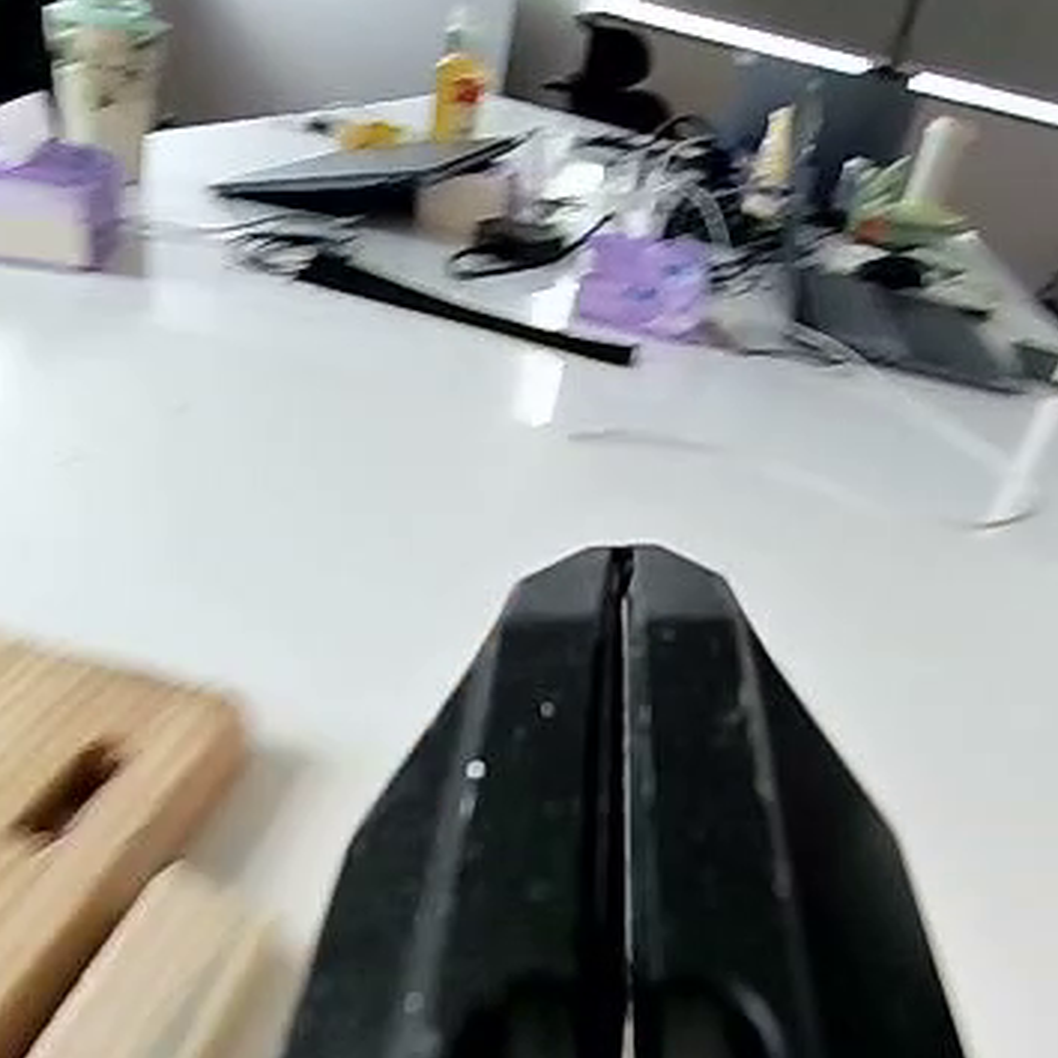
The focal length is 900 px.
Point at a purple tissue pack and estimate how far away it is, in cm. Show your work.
Position in the image: (49, 210)
Edge pixels: (17, 262), (29, 156)
Apparent span = sqrt((29 - 17)^2 + (262 - 156)^2) = 107 px
Real span: about 6.9 cm
Distance = focal length * real span / apparent span = 900 * 6.9 / 107 = 58.0 cm
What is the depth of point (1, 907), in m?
0.209
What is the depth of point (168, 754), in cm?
25.5
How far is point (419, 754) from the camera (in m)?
0.066
